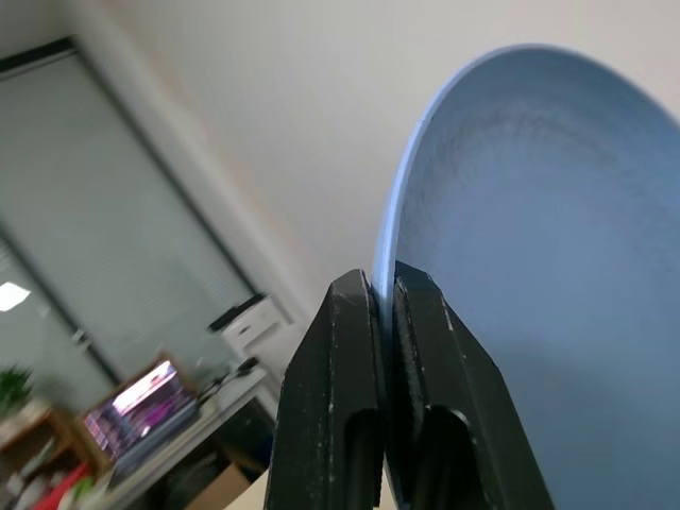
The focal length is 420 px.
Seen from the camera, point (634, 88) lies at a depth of 15.7 cm.
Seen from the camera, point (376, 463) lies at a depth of 6.1 cm.
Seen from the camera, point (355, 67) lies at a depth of 84.2 cm.
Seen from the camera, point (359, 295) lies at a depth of 7.5 cm.
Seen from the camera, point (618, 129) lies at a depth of 16.7 cm.
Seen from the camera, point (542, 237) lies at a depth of 15.0 cm.
